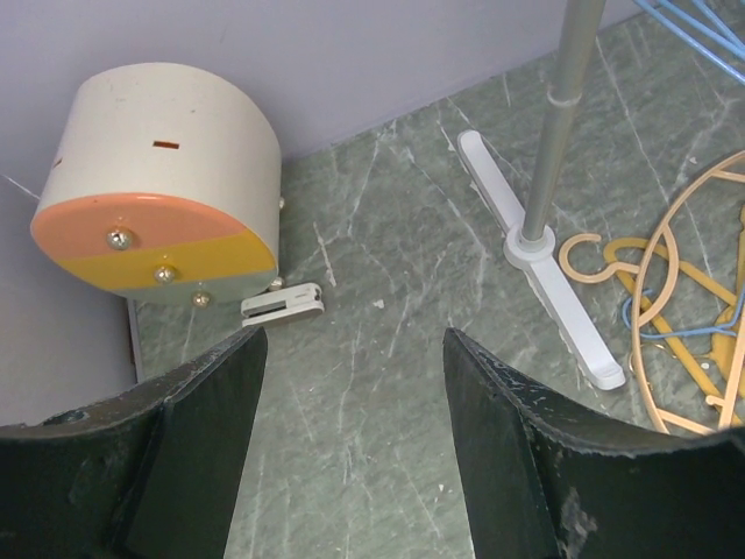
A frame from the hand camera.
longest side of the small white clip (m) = 0.104
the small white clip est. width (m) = 0.038
